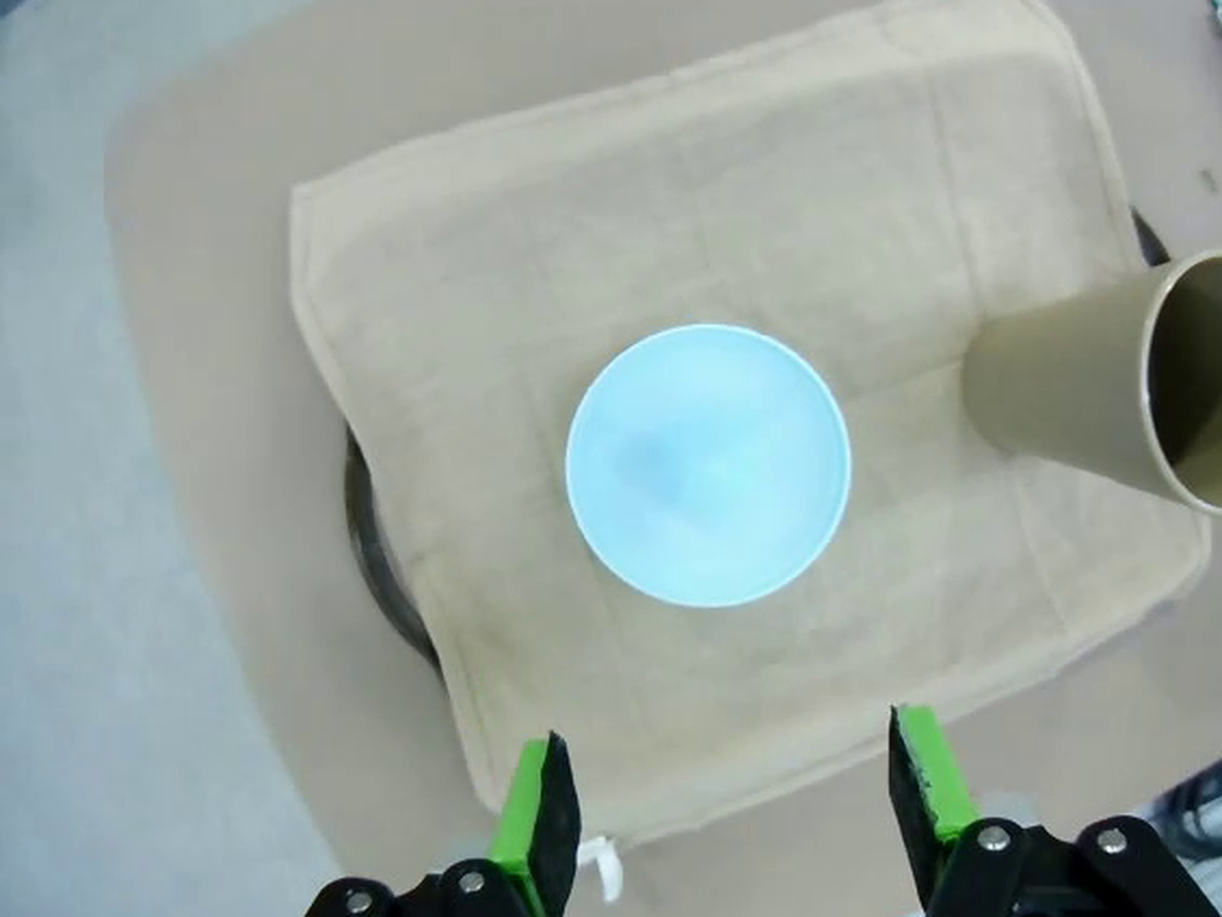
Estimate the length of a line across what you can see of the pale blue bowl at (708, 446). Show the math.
Actual span ≈ 11.6 cm
Edges: (708, 325), (708, 606)
Span in the image = 606 - 325 = 281 px
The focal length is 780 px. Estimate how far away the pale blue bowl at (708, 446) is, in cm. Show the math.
Distance = focal length × actual span / span in the image = 780 × 11.6 / 281 = 32.2 cm
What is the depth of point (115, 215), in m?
0.310
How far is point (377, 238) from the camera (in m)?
0.329
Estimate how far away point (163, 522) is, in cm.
33.4
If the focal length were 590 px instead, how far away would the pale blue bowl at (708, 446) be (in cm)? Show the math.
Distance = focal length × actual span / span in the image = 590 × 11.6 / 281 = 24.4 cm
